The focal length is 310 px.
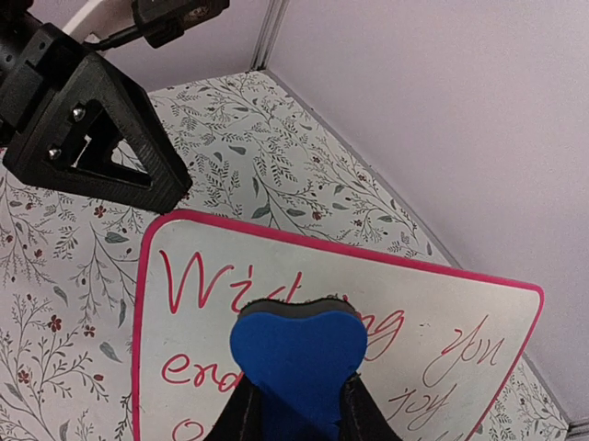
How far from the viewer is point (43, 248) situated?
31.1 centimetres

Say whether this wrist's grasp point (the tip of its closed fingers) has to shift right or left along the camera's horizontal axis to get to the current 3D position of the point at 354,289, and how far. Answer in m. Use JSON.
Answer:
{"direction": "right", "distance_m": 0.036}

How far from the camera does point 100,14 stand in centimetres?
11.3

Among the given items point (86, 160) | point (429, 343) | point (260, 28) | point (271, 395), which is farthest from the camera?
point (260, 28)

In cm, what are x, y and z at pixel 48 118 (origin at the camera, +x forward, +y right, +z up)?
(10.0, -10.5, 4.3)

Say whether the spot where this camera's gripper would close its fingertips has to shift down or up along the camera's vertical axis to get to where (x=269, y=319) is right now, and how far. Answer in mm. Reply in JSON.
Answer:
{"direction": "up", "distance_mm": 26}

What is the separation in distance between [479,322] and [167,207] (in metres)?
0.245

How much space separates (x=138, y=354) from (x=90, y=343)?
0.167 meters

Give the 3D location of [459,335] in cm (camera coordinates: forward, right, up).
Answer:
(21.9, 13.3, -9.5)

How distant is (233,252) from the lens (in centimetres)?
17.6

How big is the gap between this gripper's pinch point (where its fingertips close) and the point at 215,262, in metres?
0.098

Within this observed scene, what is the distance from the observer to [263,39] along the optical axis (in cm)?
67.5

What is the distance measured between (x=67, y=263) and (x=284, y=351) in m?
0.368

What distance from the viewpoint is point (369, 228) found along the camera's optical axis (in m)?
0.511

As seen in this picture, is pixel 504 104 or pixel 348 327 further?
pixel 504 104

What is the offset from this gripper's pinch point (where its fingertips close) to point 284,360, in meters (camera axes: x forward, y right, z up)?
(-0.015, -0.004, 0.014)

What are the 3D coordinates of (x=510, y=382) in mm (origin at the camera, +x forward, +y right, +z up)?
(420, 385, -296)

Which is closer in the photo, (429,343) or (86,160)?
(86,160)

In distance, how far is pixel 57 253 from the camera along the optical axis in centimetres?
31.6

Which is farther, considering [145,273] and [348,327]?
[145,273]

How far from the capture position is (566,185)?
353 millimetres

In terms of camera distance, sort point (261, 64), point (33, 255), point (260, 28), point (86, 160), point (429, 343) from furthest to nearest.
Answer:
point (261, 64)
point (260, 28)
point (33, 255)
point (429, 343)
point (86, 160)

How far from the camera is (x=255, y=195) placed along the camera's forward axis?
473mm

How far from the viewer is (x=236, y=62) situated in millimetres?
702

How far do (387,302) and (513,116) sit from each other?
1.286 ft

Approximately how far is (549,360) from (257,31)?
0.983 m

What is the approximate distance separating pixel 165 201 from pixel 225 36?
24.82 inches
